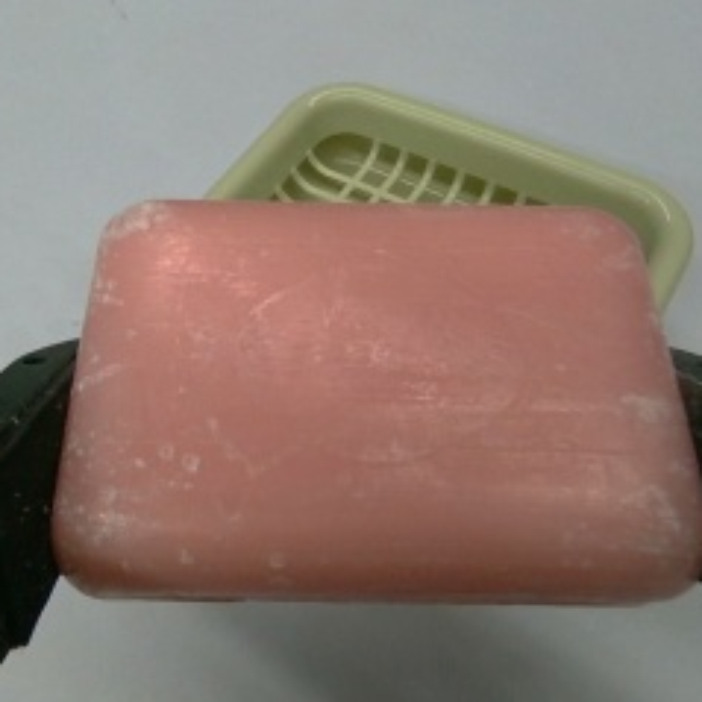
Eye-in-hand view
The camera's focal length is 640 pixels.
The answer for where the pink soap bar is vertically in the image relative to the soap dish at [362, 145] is down.
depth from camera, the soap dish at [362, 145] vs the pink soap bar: farther
